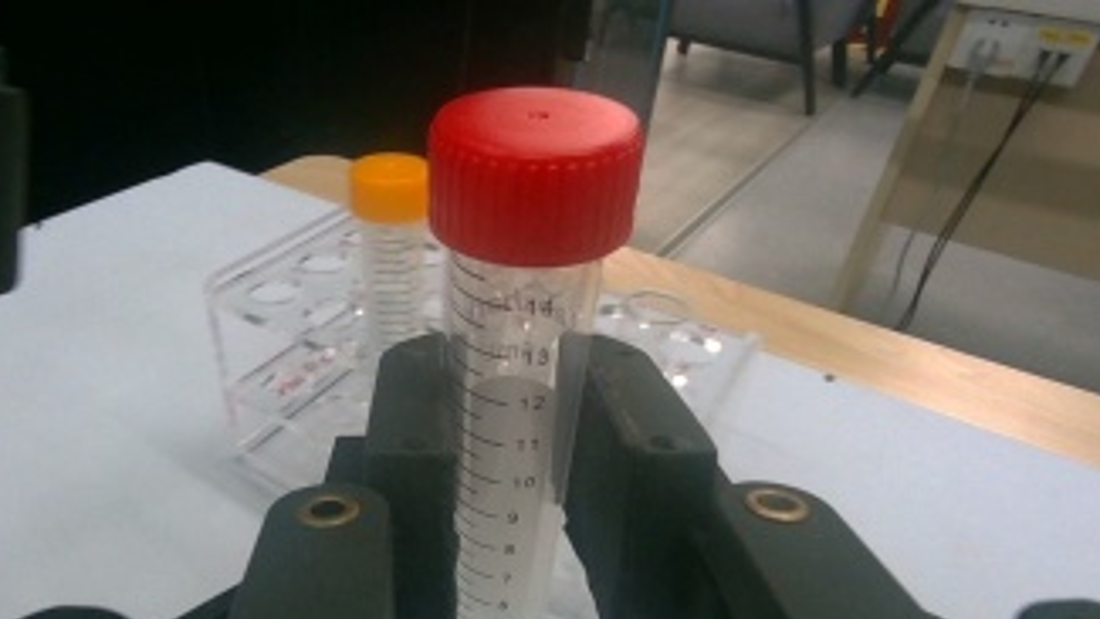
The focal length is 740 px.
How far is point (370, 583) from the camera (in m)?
0.061
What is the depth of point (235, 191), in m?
0.461
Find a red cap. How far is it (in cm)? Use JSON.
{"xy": [533, 147], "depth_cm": 6.3}
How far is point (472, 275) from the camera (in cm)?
7.1
